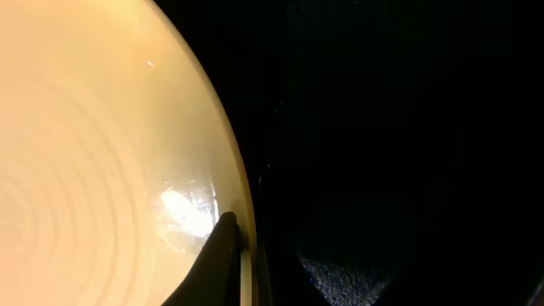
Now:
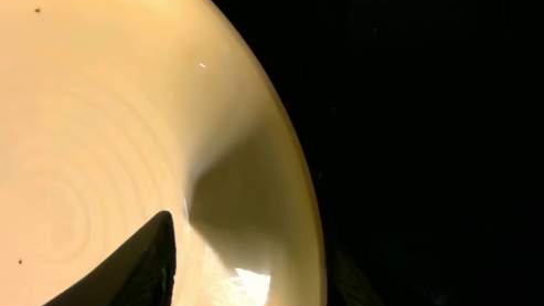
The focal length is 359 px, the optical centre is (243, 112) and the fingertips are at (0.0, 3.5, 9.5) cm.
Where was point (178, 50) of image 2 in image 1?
[131, 54]
